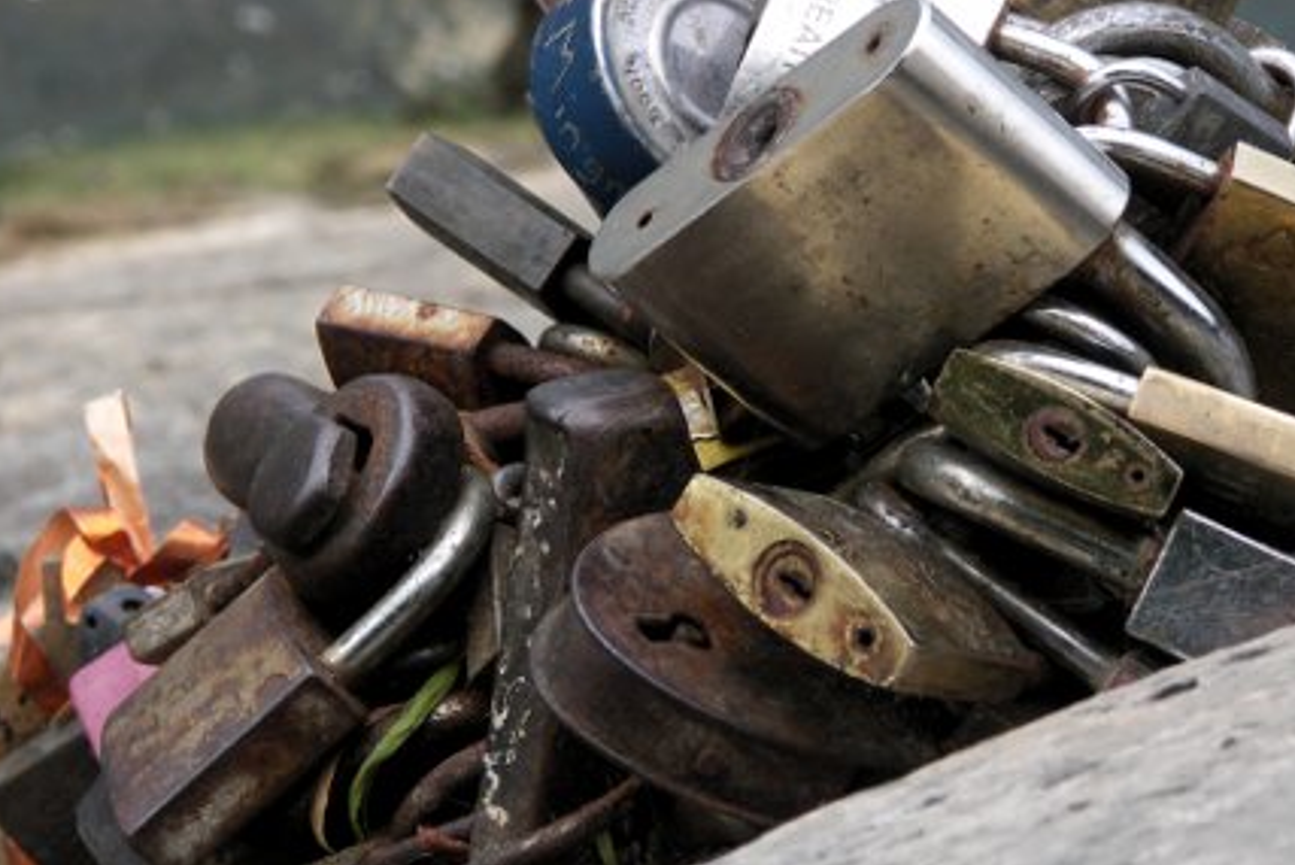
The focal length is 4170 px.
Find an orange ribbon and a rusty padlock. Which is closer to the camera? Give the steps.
Orange ribbon: pixel (89, 556), depth ~ 79.7 cm
Rusty padlock: pixel (265, 699), depth ~ 66.1 cm
Compare the depths: 66.1 < 79.7
Closer to the camera: rusty padlock
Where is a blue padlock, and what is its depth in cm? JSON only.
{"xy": [644, 53], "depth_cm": 69.8}
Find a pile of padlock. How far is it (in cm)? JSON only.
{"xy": [808, 396], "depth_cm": 64.7}
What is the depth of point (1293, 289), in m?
0.66
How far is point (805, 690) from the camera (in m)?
0.61
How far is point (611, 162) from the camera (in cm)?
69.9
